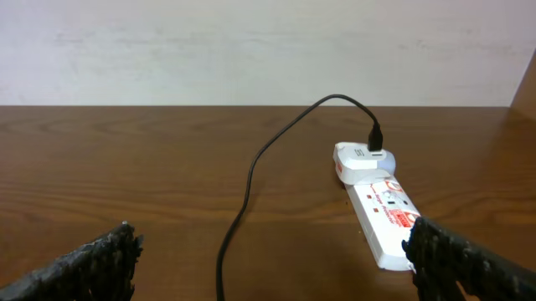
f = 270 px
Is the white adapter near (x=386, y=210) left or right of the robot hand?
Right.
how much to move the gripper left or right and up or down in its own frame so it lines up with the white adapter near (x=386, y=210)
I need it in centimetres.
13.3 cm right; 11.5 cm down.
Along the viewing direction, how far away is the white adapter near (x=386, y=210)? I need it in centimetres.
About 30.0 cm.
